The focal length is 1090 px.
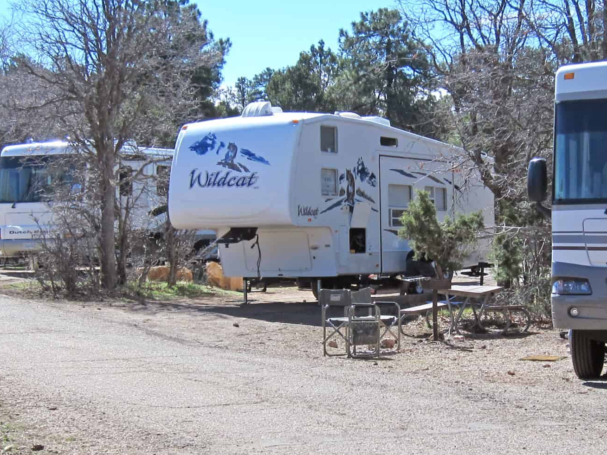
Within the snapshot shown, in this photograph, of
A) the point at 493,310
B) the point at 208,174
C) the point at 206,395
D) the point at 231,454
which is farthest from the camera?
the point at 208,174

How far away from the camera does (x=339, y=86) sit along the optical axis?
47948 mm

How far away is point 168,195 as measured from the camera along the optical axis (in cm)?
2089

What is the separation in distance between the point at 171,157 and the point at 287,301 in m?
6.07

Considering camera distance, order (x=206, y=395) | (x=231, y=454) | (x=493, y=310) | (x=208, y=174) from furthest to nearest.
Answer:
(x=208, y=174), (x=493, y=310), (x=206, y=395), (x=231, y=454)

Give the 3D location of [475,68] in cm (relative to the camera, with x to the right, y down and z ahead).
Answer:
(305, -281, 1926)

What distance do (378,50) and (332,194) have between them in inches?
1193

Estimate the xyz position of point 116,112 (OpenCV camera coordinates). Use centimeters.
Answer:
(-370, -228, 2205)

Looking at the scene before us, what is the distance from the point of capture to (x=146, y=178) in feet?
74.9

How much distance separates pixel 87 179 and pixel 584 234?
14.1m

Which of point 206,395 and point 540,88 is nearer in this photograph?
point 206,395

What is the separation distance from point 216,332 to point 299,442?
8.30 metres

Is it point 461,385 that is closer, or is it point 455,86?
point 461,385

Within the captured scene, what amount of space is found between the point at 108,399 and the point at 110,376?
1443 mm

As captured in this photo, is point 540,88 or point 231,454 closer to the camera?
point 231,454

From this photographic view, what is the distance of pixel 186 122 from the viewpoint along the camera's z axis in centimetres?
2421

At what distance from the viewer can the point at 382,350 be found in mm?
13620

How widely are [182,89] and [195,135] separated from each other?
2991 millimetres

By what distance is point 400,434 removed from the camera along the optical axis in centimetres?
800

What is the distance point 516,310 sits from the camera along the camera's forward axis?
1486 centimetres

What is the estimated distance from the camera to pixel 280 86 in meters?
51.8

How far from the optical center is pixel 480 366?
11.9 m

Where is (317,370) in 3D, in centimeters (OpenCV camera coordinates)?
(15, 154, 1172)
